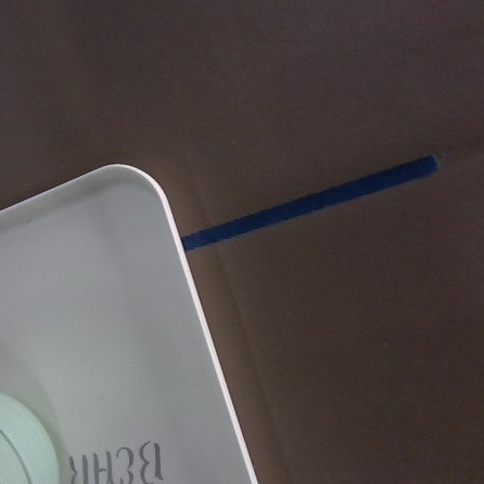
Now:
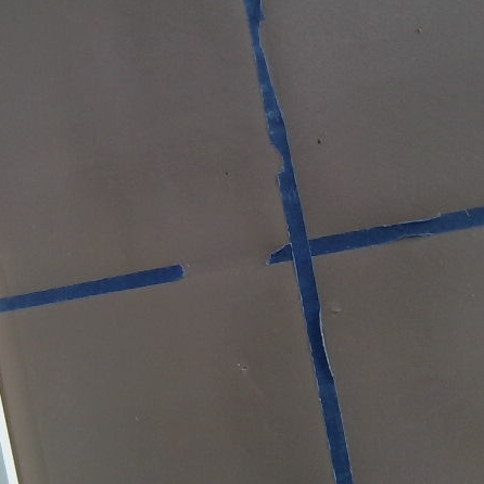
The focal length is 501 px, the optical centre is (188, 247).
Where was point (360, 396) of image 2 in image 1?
out of view
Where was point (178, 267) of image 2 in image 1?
[430, 158]
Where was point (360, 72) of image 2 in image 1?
out of view
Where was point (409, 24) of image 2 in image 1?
out of view
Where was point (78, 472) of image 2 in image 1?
[315, 417]
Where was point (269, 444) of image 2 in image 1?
out of view
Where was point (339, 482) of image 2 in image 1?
out of view
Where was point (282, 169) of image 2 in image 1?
out of view
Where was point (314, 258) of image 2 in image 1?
out of view
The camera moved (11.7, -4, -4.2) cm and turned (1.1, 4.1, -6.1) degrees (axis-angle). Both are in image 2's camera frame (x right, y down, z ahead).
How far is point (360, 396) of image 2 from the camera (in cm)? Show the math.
Match in image 1: out of view, so can't triangulate
Estimated depth: about 28.3 cm
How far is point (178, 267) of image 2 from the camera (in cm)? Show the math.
Match in image 1: (430, 158)
Lens distortion: small
With the camera's turn undone = (430, 158) rotated by (-1.1, -4.1, 6.1) degrees = (394, 194)
Disparity in x = 394 - 178 = 216 px
Pixels from centre = 394 - 188 = 206 px
Depth = (focal length * move right - pixels from centre * move ahead) / disparity = (501 * 11.7 - 206 * (-4.2)) / 216 = (5861.7 - (-865.2)) / 216 = 6726.9 / 216 = 31.1 cm
